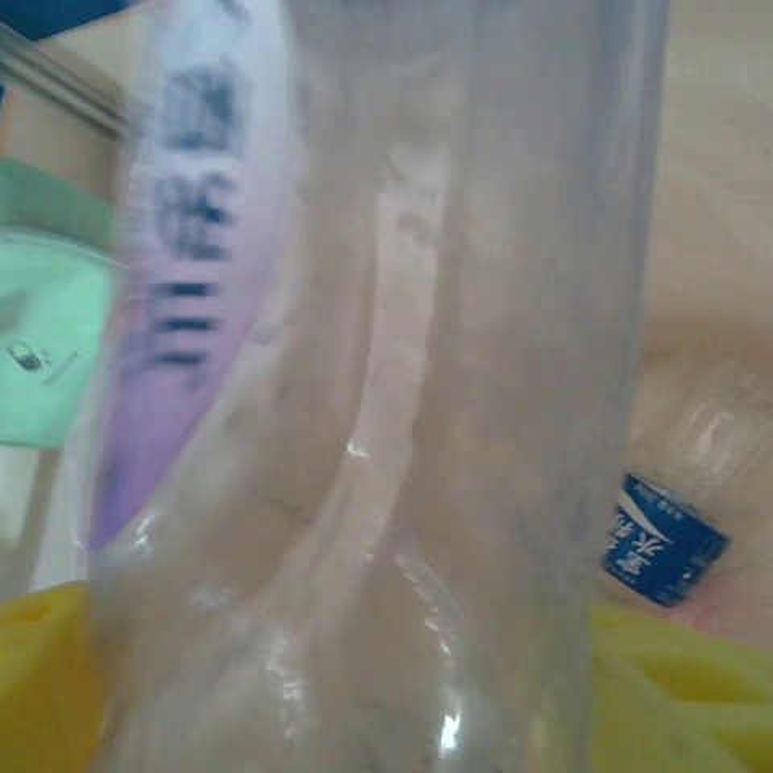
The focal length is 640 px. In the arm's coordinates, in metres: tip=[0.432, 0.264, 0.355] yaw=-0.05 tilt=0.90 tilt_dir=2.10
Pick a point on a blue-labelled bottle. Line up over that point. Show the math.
Blue-labelled bottle: at (662, 538)
Spot straight below the gripper: (624, 567)
Offset right in the image ≈ 0.018 m
Offset up in the image ≈ 0.014 m
Image right, in the arm's axes = (cos(yaw), sin(yaw)) = (cos(-0.05), sin(-0.05)) = (0.999, -0.050)
Image up, in the arm's axes = (-sin(yaw), cos(yaw)) = (0.050, 0.999)
Move = offset right · image right + offset up · image up = 0.018 · (0.999, -0.050) + 0.014 · (0.050, 0.999) = (0.019, 0.013) m
New position = tip + move = (0.432, 0.264) + (0.019, 0.013) = (0.451, 0.277) m
Length of the move = √(0.019² + 0.013²) = 0.023 m
Already lined up (within 0.02 m)? 0.023 ≥ 0.02, so no
